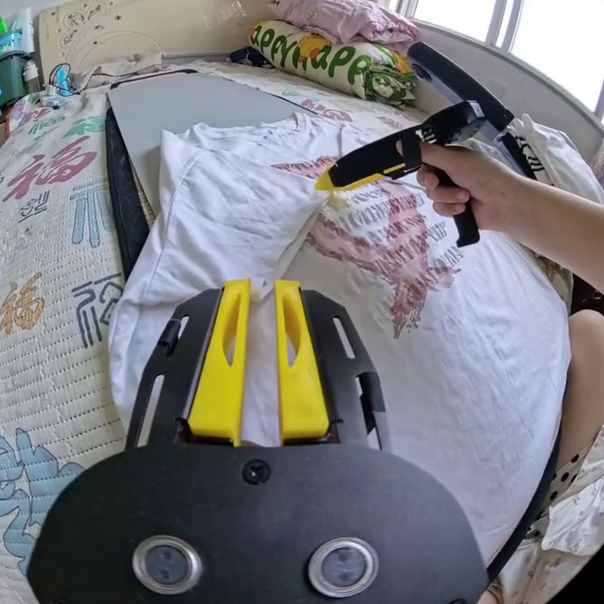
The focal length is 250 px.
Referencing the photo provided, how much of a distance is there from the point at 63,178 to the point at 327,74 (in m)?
1.31

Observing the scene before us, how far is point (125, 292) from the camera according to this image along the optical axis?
19.1cm

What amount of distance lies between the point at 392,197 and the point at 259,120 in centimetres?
35.1

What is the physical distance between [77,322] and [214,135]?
1.304 feet

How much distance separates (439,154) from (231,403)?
23.7cm

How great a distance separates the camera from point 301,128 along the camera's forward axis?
1.503 ft

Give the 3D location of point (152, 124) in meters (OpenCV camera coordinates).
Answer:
(-0.317, -0.389, 0.390)

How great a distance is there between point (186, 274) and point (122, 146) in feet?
1.22

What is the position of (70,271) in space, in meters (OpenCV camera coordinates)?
(-0.250, -0.028, 0.193)

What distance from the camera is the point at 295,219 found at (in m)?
0.29

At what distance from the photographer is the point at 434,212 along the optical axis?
1.200ft

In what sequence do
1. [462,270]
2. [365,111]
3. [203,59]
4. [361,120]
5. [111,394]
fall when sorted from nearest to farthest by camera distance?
[111,394], [462,270], [361,120], [365,111], [203,59]

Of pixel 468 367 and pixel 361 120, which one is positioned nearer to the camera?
pixel 468 367

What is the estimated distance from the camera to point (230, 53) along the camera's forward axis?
1.21m

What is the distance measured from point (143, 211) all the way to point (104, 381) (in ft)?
0.68

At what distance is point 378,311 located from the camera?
241 millimetres

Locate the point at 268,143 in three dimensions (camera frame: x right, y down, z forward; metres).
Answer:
(-0.053, -0.287, 0.392)

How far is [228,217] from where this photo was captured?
268 millimetres

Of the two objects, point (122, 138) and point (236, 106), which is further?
point (236, 106)

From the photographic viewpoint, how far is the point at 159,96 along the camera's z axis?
1.744 feet

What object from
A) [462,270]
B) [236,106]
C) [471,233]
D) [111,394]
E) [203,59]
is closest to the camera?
[111,394]

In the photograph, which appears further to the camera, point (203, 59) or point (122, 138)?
point (203, 59)

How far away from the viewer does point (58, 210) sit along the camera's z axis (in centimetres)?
23.1
